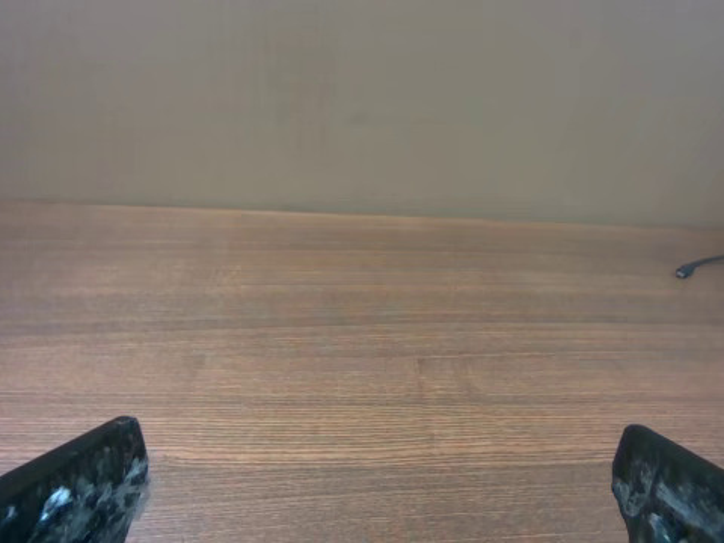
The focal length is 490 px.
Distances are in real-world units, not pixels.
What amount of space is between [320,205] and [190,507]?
42.7 centimetres

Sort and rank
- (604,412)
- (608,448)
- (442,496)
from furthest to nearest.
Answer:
(604,412) → (608,448) → (442,496)

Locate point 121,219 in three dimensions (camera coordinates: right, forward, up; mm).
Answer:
(-275, 572, 60)

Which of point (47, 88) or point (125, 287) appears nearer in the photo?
point (125, 287)

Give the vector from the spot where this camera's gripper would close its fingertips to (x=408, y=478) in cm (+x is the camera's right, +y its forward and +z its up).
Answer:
(2.4, 19.5, -9.0)

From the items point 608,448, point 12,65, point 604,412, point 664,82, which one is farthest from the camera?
point 664,82

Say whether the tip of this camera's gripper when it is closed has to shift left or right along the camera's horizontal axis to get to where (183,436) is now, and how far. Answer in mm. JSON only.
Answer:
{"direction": "left", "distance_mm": 115}

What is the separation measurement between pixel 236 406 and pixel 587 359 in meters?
0.281

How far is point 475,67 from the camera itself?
1.840ft

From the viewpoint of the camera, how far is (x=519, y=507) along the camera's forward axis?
0.276 meters

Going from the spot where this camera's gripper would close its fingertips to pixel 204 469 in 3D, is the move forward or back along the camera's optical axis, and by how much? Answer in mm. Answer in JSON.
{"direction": "forward", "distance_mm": 195}

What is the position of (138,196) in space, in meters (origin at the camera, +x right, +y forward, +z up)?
(-0.275, 0.615, 0.092)

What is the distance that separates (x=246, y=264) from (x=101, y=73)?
270 mm

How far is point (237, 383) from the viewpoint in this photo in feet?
1.159

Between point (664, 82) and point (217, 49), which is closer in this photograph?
point (217, 49)

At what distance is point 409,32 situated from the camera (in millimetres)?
540

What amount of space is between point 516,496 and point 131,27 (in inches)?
22.27

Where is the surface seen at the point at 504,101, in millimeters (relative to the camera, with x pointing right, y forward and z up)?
(173, 582, 205)

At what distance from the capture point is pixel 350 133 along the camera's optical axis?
593 millimetres

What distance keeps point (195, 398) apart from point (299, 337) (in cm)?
9.7

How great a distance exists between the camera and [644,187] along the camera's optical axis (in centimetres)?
64.5

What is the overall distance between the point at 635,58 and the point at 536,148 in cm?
15.1

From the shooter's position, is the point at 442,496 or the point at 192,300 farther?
the point at 192,300

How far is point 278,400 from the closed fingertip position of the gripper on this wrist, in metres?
0.259

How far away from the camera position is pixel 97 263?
0.486 m

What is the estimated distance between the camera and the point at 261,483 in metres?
0.283

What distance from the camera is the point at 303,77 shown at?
1.830 ft
